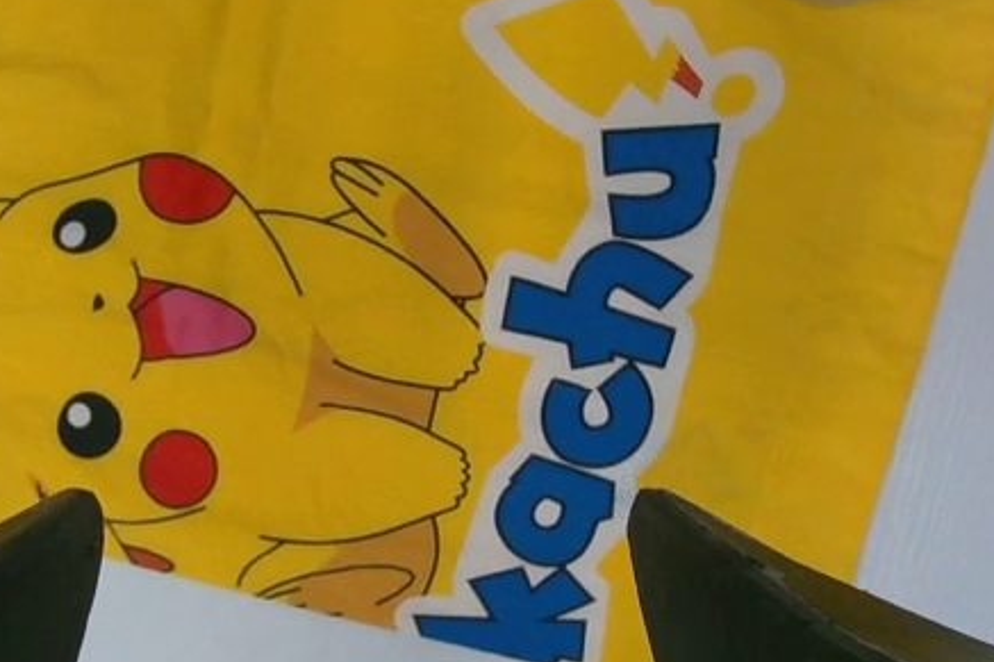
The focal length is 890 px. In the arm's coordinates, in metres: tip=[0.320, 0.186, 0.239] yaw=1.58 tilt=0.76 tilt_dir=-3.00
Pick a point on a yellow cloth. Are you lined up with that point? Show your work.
Yellow cloth: at (226, 30)
Where the gripper would land if lowered vertically: (433, 362)
Offset right in the picture ≈ -0.084 m
Offset up in the picture ≈ 0.132 m
Picture right, in the arm's axes = (cos(yaw), sin(yaw)) = (cos(1.58), sin(1.58)) = (-0.009, 1.000)
Picture up, in the arm's axes = (-sin(yaw), cos(yaw)) = (-1.000, -0.009)
Move = offset right × picture right + offset up × picture up = -0.084 × (-0.009, 1.000) + 0.132 × (-1.000, -0.009) = (-0.131, -0.085) m
Target = tip + move = (0.320, 0.186) + (-0.131, -0.085) = (0.189, 0.101) m
Distance to move = √((-0.131)² + (-0.085)²) = 0.156 m
Lined up (within 0.02 m)? 0.156 ≥ 0.02, so no
